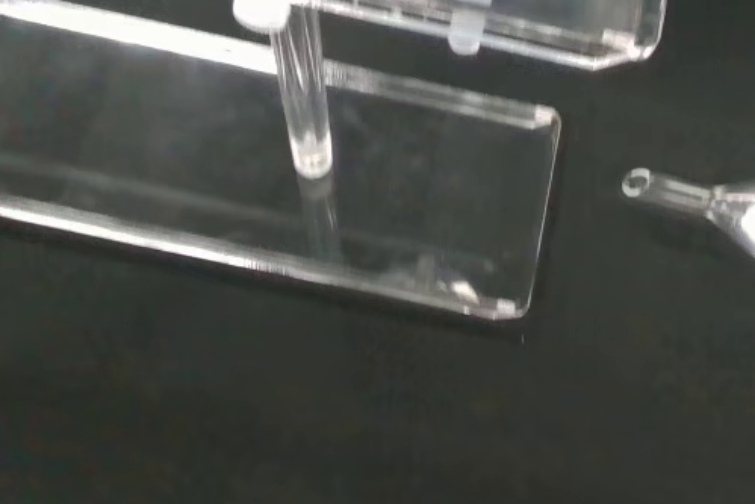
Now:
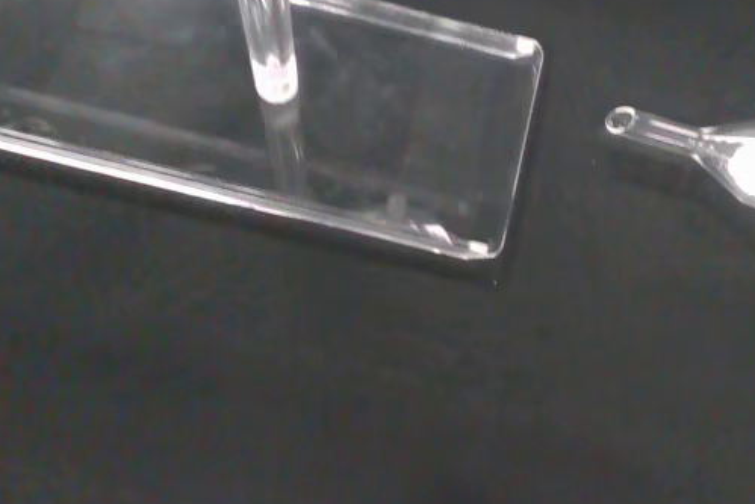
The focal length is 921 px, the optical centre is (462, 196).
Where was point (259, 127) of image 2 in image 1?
[296, 199]
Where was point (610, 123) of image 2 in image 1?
[627, 184]
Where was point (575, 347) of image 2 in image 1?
[600, 401]
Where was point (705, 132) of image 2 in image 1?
[718, 191]
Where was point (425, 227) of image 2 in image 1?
[454, 287]
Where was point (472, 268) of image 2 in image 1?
[500, 327]
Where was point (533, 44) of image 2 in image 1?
[551, 114]
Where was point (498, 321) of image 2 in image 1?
[526, 377]
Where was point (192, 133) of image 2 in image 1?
[234, 207]
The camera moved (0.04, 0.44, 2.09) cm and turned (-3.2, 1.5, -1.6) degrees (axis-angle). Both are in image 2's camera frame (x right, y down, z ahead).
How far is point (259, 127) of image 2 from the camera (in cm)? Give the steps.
In image 1: (296, 199)
Lens distortion: small
Corrected for the turn = (296, 199) rotated by (3.2, -1.5, 1.6) degrees = (271, 142)
Disparity in y = 142 - 127 = 15 px
Pixels from centre = 142 - 196 = -54 px
Depth = (focal length * move down - pixels from centre * move ahead) / disparity = (921 * 0.44 - (-54) * 2.09) / 15 = (405.24 - (-112.86)) / 15 = 518.1 / 15 = 34.5 cm
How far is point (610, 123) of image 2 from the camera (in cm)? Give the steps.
In image 1: (627, 184)
Lens distortion: small
Corrected for the turn = (627, 184) rotated by (3.2, -1.5, 1.6) degrees = (604, 137)
Disparity in y = 137 - 123 = 14 px
Pixels from centre = 137 - 196 = -59 px
Depth = (focal length * move down - pixels from centre * move ahead) / disparity = (921 * 0.44 - (-59) * 2.09) / 14 = (405.24 - (-123.31)) / 14 = 528.55 / 14 = 37.8 cm
